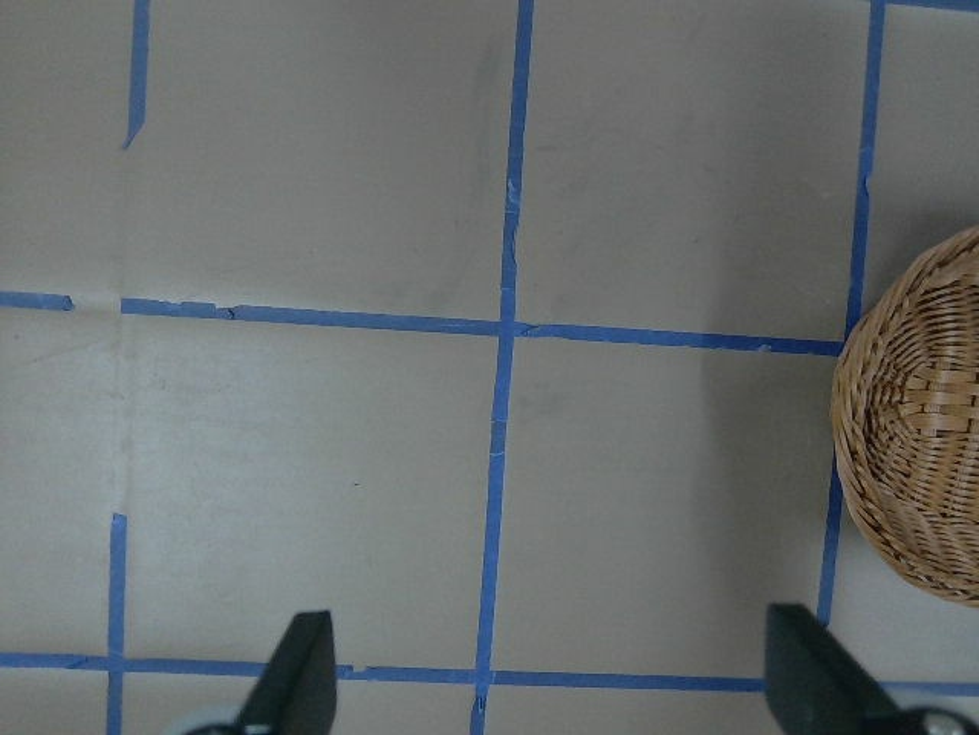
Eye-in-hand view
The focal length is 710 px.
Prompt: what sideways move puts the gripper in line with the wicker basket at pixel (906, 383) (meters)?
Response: 0.264 to the right

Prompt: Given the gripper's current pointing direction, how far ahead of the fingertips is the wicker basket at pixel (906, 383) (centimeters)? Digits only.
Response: 32.0

